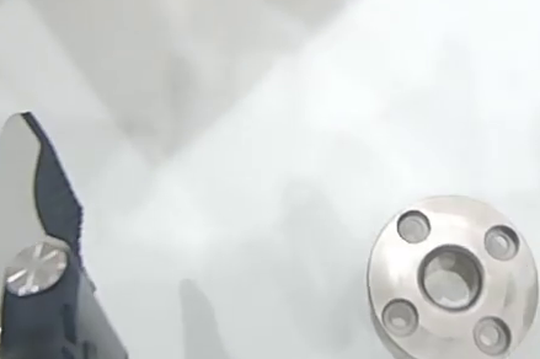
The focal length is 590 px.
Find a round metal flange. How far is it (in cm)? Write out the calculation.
Pixel: (454, 284)
Edge pixels: (374, 324), (527, 247)
Size in pixels = sqrt((527 - 374)^2 + (324 - 247)^2) = 171 px
Physical size ≈ 6.0 cm
Depth = focal length * physical size / size in pixels = 590 * 6.0 / 171 = 20.7 cm
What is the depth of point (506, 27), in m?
0.250
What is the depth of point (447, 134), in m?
0.236
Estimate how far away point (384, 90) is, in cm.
24.6
